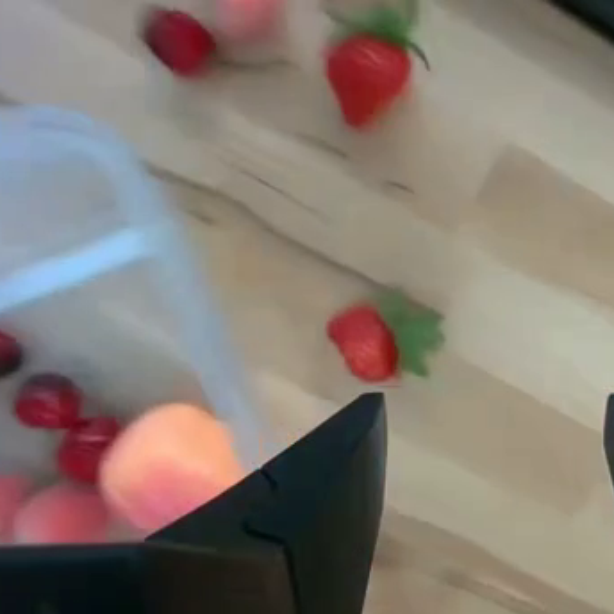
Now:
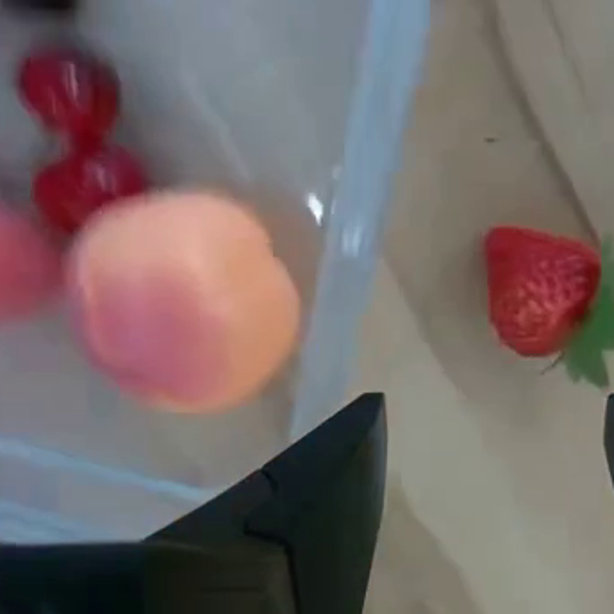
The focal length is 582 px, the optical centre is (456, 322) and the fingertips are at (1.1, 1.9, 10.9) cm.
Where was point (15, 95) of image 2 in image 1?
[21, 425]
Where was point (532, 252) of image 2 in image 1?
[346, 325]
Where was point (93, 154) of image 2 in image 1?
[79, 430]
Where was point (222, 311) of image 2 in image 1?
[198, 466]
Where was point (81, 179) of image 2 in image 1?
[81, 446]
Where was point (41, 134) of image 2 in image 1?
[48, 437]
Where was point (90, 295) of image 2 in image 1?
[124, 502]
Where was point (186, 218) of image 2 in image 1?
[152, 429]
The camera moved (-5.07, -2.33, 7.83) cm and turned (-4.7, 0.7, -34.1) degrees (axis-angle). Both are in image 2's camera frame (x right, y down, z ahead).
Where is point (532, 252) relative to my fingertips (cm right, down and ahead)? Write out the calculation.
Same point in image 1: (346, 325)
Lens distortion: small
With the camera's turn undone = (346, 325) rotated by (4.7, -0.7, 34.1) degrees = (369, 215)
Parallax in x = 369 − 532 = -163 px
Pixels from centre = 369 − 456 = -87 px
Depth = (focal length × move right − pixels from centre × move ahead) ÷ parallax = (582 × (-5.07) − (-87) × 7.83) ÷ (-163) = (-2950.74 − (-681.21)) ÷ (-163) = -2269.53 ÷ (-163) = 13.9 cm
Right of the camera = (x − centre x) × depth ÷ focal length = (532 − 456) × 13.9 ÷ 582 = 1.8 cm
Down from the camera = (y − centre y) × depth ÷ focal length = (252 − 322) × 13.9 ÷ 582 = -1.7 cm
Offset = (right, down, depth) − fingertips = (1.8, -1.7, 13.9) − (1.1, 1.9, 10.9) = (0.7, -3.6, 3.0) cm
Between the fingers? no
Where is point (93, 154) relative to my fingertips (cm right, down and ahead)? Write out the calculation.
Same point in image 1: (79, 430)
Lens distortion: small
With the camera's turn undone = (79, 430) rotated by (4.7, -0.7, 34.1) degrees = (86, 151)
Parallax in x = 86 − 93 = -7 px, too small to triangulate
Depth ≈ 14.7 cm
Right of the camera = (x − centre x) × depth ÷ focal length = (93 − 456) × 14.7 ÷ 582 = -9.2 cm
Down from the camera = (y − centre y) × depth ÷ focal length = (154 − 322) × 14.7 ÷ 582 = -4.2 cm
Offset = (right, down, depth) − fingertips = (-9.2, -4.2, 14.7) − (1.1, 1.9, 10.9) = (-10.3, -6.1, 3.8) cm
Between the fingers? no
